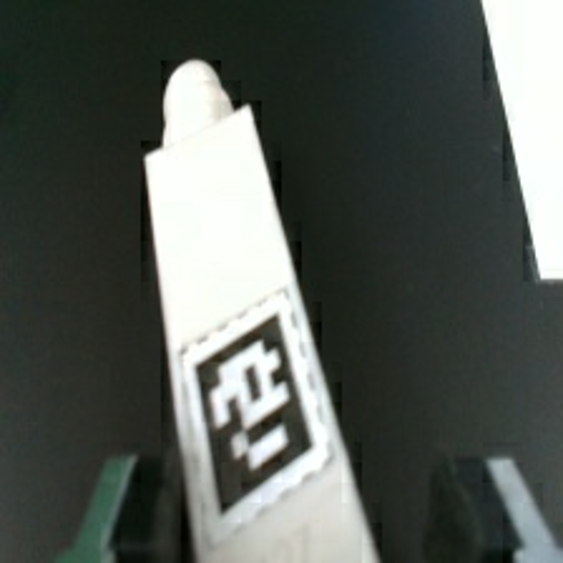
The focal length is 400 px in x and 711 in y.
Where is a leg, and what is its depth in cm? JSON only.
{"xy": [240, 277], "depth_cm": 9.5}
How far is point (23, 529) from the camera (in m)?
0.110
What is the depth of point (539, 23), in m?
0.163
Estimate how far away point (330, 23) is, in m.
0.174
